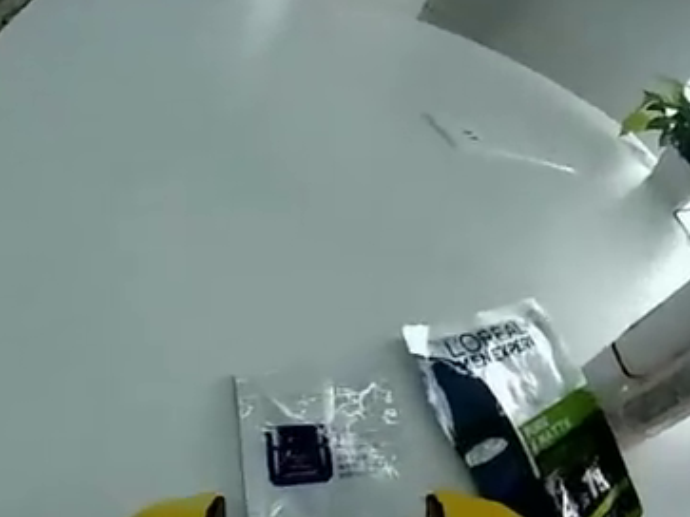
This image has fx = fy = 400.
[INFO] the point at (390, 8) observed depth: 234.1 cm.
[INFO] the point at (286, 236) observed depth: 20.1 cm.
[INFO] proximity winner the point at (23, 128) vs the point at (278, 325): The point at (278, 325).
[INFO] the point at (289, 124) → the point at (278, 325) length: 16.8 cm.
